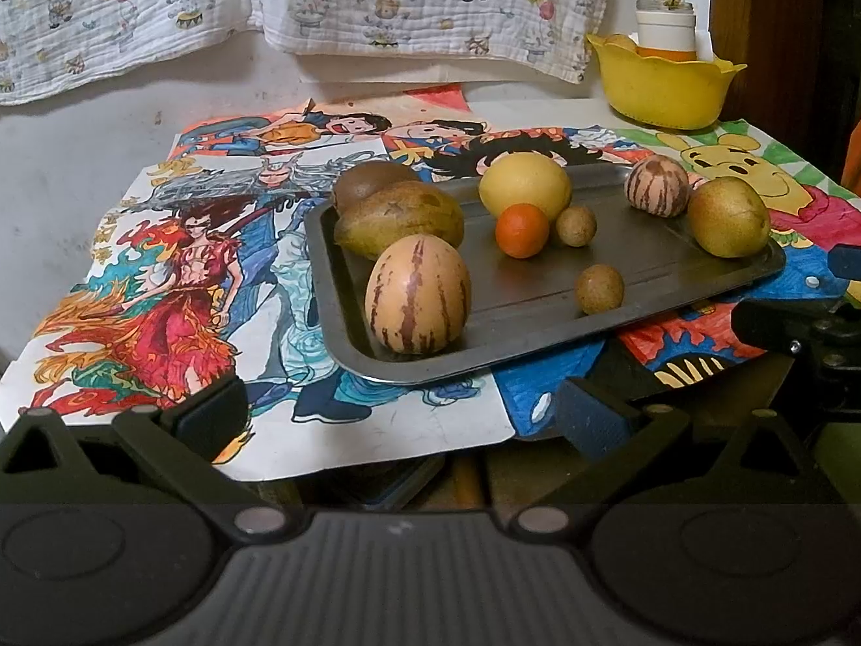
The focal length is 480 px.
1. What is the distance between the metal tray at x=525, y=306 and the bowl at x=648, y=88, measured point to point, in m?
~0.407 meters
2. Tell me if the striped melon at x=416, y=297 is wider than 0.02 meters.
yes
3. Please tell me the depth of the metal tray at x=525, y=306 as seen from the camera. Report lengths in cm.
~25.9 centimeters
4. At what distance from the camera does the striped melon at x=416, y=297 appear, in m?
~0.205 meters
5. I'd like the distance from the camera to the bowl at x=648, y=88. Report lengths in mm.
~501 millimeters
